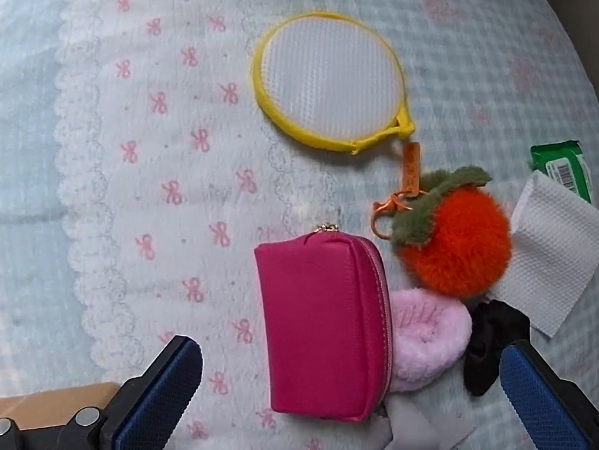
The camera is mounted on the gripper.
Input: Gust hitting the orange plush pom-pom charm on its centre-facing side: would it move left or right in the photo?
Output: right
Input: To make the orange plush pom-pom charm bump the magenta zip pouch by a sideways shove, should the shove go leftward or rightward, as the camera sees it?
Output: leftward
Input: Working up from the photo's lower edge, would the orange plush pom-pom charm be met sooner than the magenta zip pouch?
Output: no
